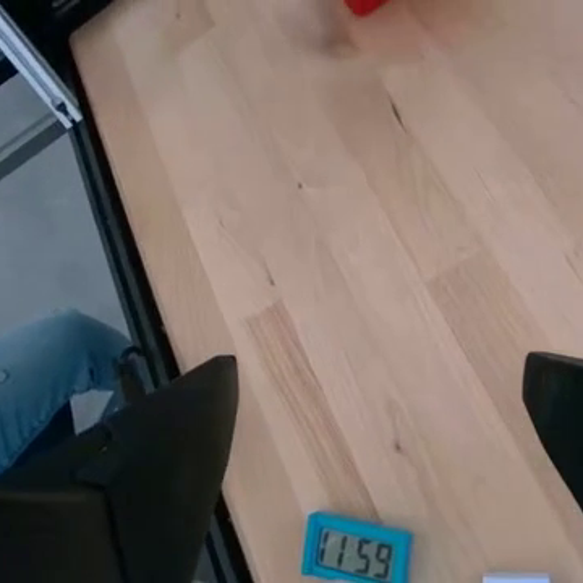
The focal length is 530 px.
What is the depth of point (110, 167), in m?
0.465
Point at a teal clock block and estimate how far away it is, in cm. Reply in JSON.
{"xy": [360, 549], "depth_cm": 31.0}
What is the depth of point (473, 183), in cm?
35.3
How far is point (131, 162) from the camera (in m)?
0.457
